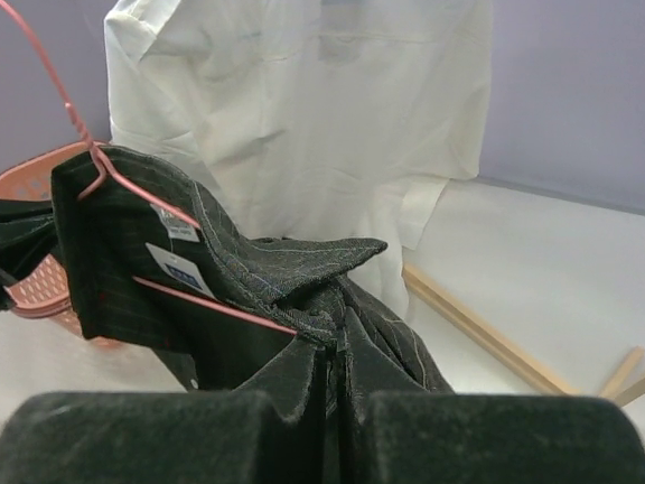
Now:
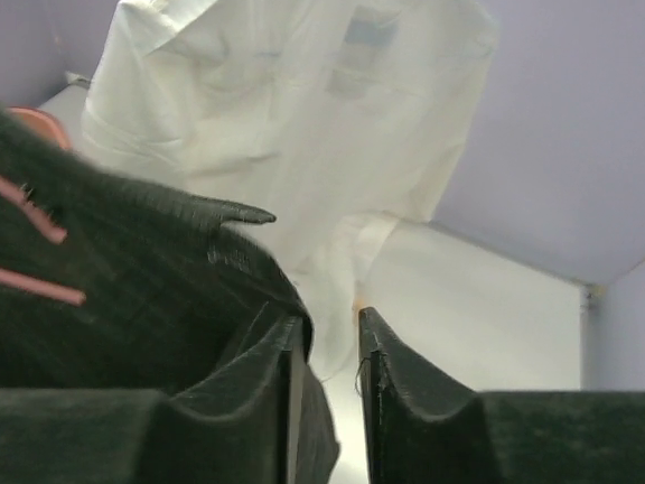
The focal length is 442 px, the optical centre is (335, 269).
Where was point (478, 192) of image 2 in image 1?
[528, 135]
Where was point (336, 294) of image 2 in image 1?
[385, 262]
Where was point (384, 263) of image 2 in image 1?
[436, 227]
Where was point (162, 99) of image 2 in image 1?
[164, 98]
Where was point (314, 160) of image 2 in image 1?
[327, 131]
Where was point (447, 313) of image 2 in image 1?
[508, 267]
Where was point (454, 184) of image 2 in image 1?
[500, 132]
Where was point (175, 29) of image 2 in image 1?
[154, 32]
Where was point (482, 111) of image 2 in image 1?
[511, 47]
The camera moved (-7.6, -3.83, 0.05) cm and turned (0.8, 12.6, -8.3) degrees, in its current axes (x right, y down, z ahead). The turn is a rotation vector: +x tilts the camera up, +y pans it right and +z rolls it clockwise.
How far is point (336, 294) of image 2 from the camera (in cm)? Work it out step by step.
In image 1: (385, 262)
Lens distortion: small
Corrected for the turn = (385, 262) rotated by (-0.8, -12.6, 8.3) degrees = (288, 268)
Shift in x = 288 - 336 = -48 px
Pixels from centre = 288 - 335 = -47 px
Depth = (focal length * move right - pixels from centre * move ahead) / shift = (442 * (-7.6) - (-47) * 0.05) / (-48) = (-3359.2 - (-2.35)) / (-48) = -3356.85 / (-48) = 69.9 cm
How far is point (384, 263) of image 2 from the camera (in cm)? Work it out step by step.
In image 1: (436, 227)
Lens distortion: small
Corrected for the turn = (436, 227) rotated by (-0.8, -12.6, 8.3) degrees = (342, 242)
Shift in x = 342 - 384 = -42 px
Pixels from centre = 342 - 335 = 7 px
Depth = (focal length * move right - pixels from centre * move ahead) / shift = (442 * (-7.6) - 7 * 0.05) / (-42) = (-3359.2 - 0.35) / (-42) = -3359.55 / (-42) = 80.0 cm
